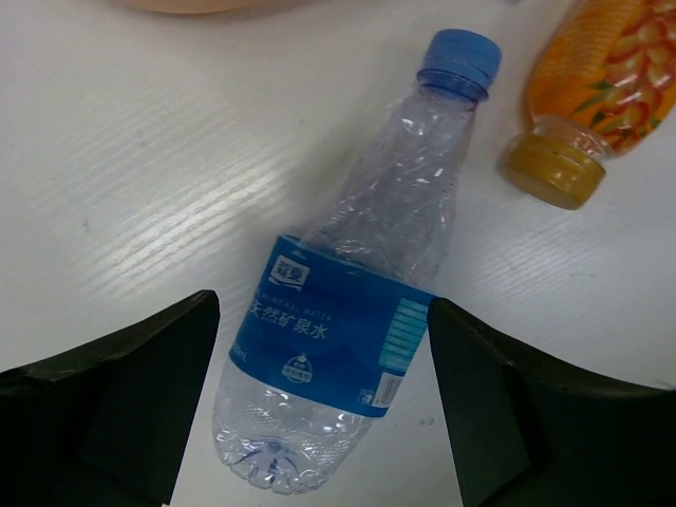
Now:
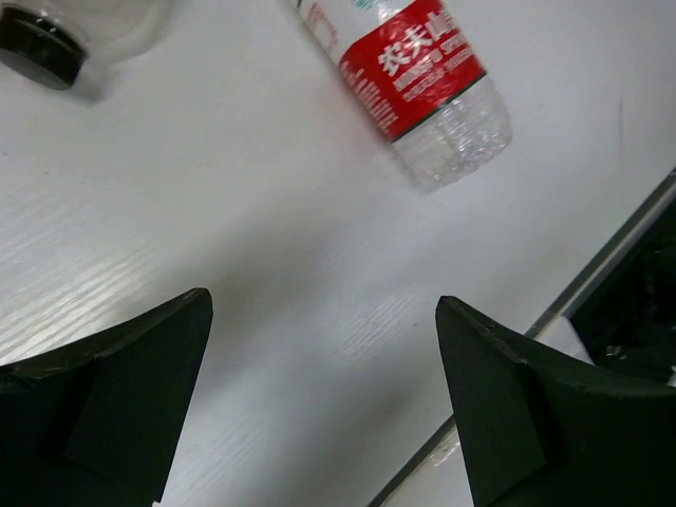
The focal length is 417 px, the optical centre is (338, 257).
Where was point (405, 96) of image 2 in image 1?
out of view
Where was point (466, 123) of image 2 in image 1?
out of view
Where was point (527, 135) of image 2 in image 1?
out of view
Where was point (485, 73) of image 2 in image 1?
out of view
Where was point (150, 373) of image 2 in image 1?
on the gripper
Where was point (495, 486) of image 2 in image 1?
on the gripper
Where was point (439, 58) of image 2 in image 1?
out of view
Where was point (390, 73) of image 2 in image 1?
out of view
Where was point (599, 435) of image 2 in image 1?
on the gripper
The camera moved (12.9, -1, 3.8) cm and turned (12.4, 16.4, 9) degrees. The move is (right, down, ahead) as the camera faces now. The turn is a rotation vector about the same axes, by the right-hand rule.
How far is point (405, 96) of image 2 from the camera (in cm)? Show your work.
In image 1: out of view, so can't triangulate
Estimated depth ≈ 21.1 cm
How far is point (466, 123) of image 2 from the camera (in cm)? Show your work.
In image 1: out of view, so can't triangulate
Estimated depth ≈ 21.7 cm
